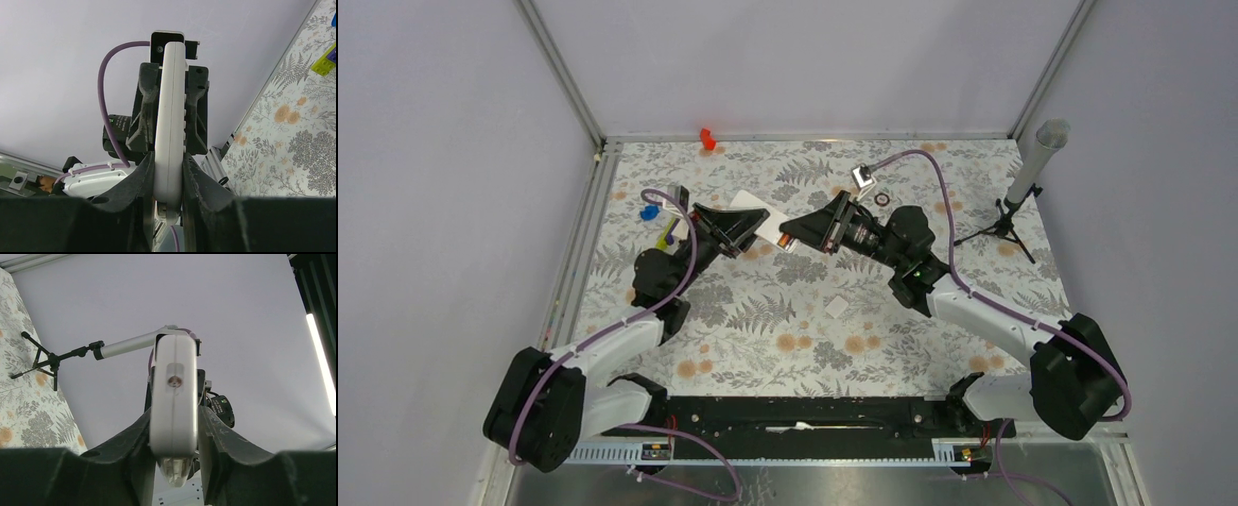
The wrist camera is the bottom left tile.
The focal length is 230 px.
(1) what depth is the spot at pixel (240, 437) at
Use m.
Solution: 0.091 m
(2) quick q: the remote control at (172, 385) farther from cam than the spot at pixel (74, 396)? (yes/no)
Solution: No
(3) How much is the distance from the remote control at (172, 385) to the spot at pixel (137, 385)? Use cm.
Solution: 74.6 cm
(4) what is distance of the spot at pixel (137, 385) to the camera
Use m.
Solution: 0.827 m
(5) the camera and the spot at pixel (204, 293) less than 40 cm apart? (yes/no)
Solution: No
